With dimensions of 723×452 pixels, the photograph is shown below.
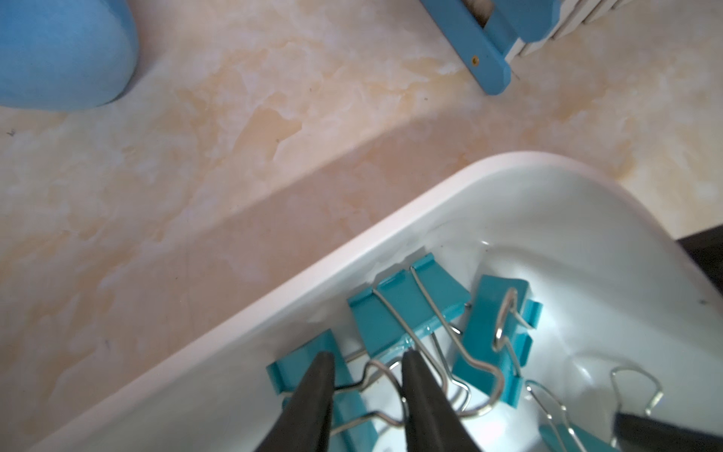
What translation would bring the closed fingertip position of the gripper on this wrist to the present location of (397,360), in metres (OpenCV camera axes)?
(0.015, 0.009, 0.023)

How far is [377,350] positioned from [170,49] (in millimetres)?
210

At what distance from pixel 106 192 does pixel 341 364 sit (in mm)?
155

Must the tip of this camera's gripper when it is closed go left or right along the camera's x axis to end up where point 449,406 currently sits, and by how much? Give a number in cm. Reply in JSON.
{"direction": "right", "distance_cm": 2.0}

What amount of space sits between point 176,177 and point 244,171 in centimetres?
3.8

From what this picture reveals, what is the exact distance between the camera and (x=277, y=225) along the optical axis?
14.2 cm

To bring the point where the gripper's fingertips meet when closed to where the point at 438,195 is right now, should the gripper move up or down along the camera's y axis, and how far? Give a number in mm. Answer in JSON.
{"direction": "up", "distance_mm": 59}

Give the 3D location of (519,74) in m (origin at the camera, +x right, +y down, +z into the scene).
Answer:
(0.108, -0.098, 0.177)

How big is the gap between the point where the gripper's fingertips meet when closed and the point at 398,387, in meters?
0.024

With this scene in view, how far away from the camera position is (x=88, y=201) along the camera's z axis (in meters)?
0.138

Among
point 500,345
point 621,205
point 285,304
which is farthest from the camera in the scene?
point 500,345

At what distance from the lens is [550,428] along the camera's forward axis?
0.407 feet

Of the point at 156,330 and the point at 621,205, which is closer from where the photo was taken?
the point at 621,205

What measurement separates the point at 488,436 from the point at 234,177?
0.184m

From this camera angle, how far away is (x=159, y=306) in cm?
12.9

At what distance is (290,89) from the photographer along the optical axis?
0.162 meters

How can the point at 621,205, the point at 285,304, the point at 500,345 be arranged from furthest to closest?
the point at 500,345
the point at 621,205
the point at 285,304

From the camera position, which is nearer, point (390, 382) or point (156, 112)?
point (390, 382)

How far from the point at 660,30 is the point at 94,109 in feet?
1.309

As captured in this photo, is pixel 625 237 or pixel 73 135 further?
pixel 73 135

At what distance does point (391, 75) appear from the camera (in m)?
0.170

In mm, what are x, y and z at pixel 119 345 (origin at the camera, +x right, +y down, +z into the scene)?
(-120, 56, 124)

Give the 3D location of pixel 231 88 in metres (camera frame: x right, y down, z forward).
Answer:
(-0.084, -0.079, 0.159)

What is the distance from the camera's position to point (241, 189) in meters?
0.145

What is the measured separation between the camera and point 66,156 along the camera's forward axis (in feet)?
0.467

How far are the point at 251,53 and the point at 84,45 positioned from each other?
79 millimetres

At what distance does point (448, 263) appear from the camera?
5.51 inches
